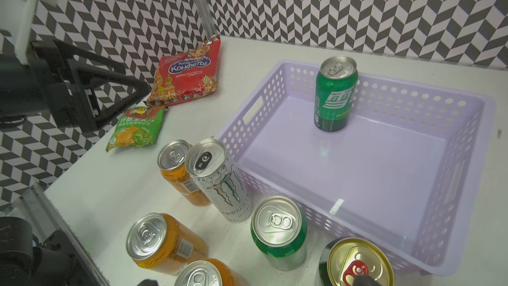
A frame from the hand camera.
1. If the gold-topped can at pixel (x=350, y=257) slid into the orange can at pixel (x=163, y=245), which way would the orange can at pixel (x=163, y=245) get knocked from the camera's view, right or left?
left
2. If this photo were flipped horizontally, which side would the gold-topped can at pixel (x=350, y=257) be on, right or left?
left
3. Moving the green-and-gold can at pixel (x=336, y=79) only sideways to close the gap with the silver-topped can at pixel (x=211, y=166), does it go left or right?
left
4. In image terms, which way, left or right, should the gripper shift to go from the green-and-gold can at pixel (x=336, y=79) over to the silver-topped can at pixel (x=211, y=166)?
left
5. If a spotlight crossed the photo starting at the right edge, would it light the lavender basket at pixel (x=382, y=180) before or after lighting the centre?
before
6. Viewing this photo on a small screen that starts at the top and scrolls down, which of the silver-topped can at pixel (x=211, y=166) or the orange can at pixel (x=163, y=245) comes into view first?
the silver-topped can
